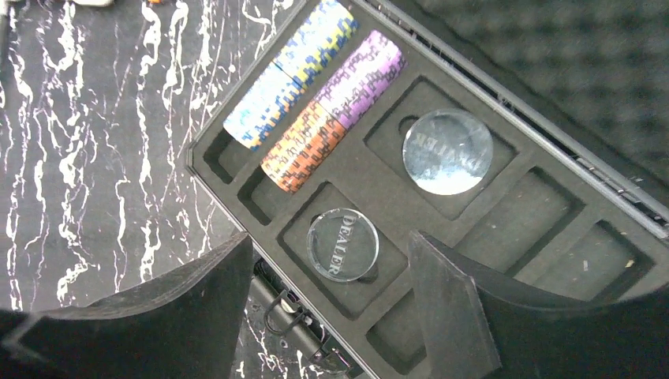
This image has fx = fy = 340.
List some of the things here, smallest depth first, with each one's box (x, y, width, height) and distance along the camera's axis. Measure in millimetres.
purple poker chip: [314, 30, 92, 99]; 248 mm
clear dealer button: [402, 109, 91, 86]; 250 mm
orange poker chip: [261, 101, 86, 92]; 258 mm
clear dealer button: [307, 208, 72, 74]; 274 mm

